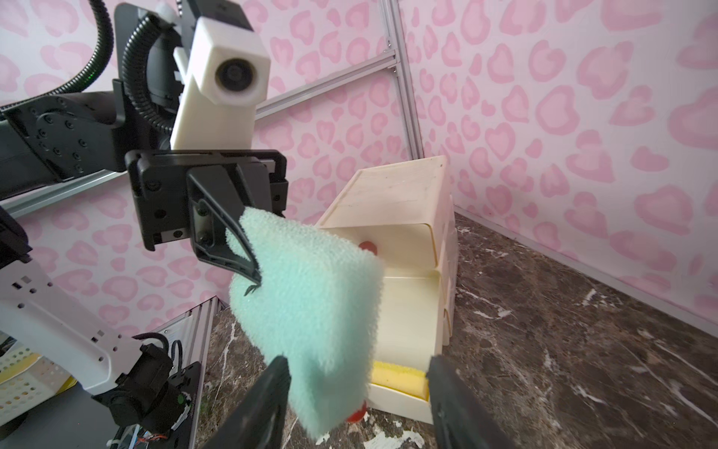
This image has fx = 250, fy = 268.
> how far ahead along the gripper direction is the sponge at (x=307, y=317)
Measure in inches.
0.6
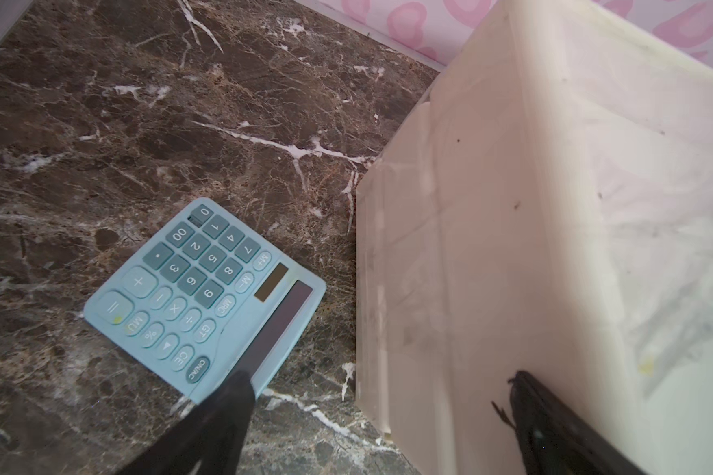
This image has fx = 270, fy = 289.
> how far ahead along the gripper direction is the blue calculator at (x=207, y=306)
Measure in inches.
4.0
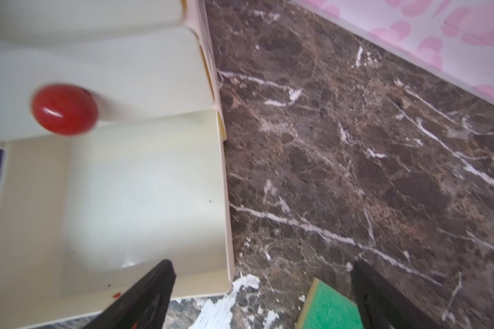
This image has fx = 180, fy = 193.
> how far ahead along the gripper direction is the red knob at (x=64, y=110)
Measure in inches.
1.8
